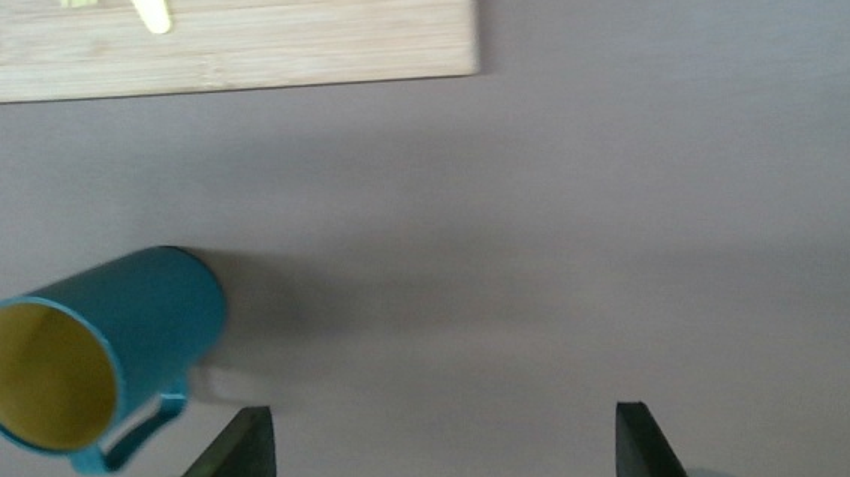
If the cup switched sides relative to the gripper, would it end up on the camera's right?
Yes.
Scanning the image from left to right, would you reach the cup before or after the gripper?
Before.
